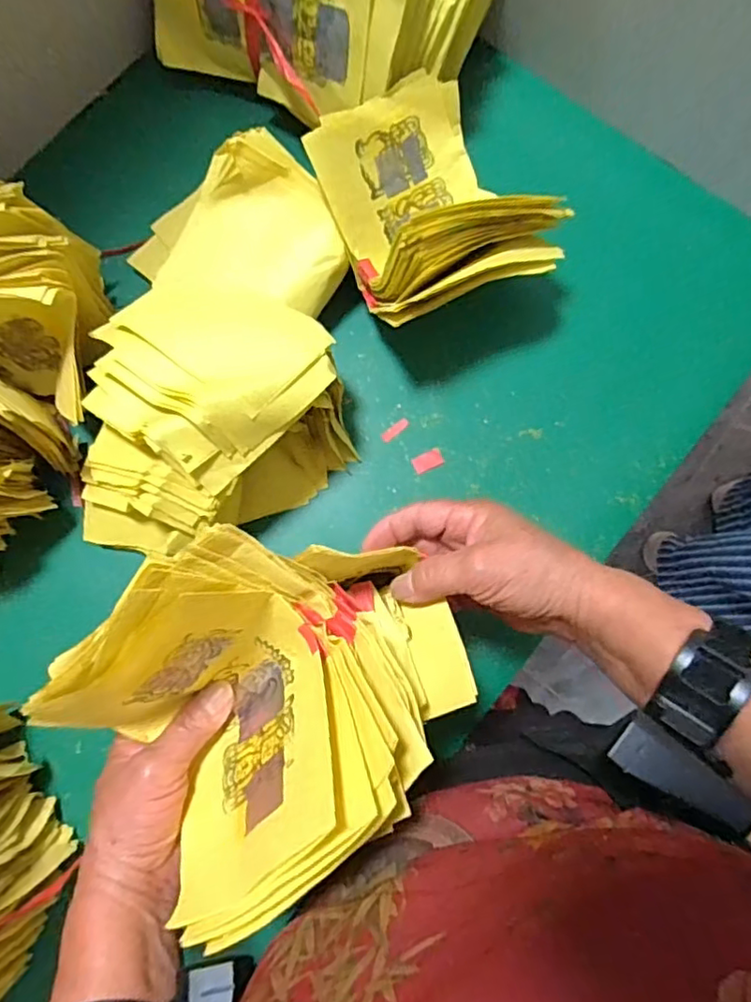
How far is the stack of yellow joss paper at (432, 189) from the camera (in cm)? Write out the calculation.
Opposite edges: (411, 74), (490, 282)
True span: about 16.3 cm
Span in pixels = sqrt((490 - 411)^2 + (282 - 74)^2) = 222 px
Focal length: about 610 px
Depth = focal length * true span / span in pixels = 610 * 16.3 / 222 = 44.8 cm
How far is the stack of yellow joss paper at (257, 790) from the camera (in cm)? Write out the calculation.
Opposite edges: (175, 909), (476, 701)
True span: about 19.6 cm
Span in pixels = sqrt((476 - 175)^2 + (909 - 701)^2) = 366 px
Depth = focal length * true span / span in pixels = 610 * 19.6 / 366 = 32.7 cm
